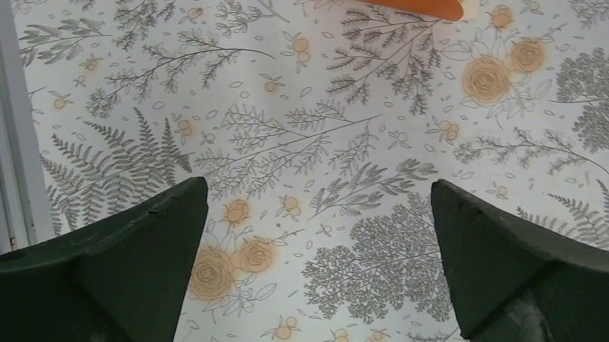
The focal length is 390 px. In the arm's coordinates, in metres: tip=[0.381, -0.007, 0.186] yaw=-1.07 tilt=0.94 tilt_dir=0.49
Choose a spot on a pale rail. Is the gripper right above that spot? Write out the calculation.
Pale rail: pixel (20, 145)
Spot straight below the gripper: (317, 175)
Error right in the picture ≈ -0.249 m
Error up in the picture ≈ 0.022 m
Picture right, in the arm's axes = (cos(yaw), sin(yaw)) = (cos(-1.07), sin(-1.07)) = (0.480, -0.877)
Picture up, in the arm's axes = (-sin(yaw), cos(yaw)) = (0.877, 0.480)
Move = error right × picture right + error up × picture up = -0.249 × (0.480, -0.877) + 0.022 × (0.877, 0.480) = (-0.100, 0.229) m
Goal = tip + move = (0.381, -0.007) + (-0.100, 0.229) = (0.281, 0.222) m
Length of the move = √((-0.100)² + 0.229²) = 0.250 m
Lined up (within 0.02 m)? 0.250 ≥ 0.02, so no
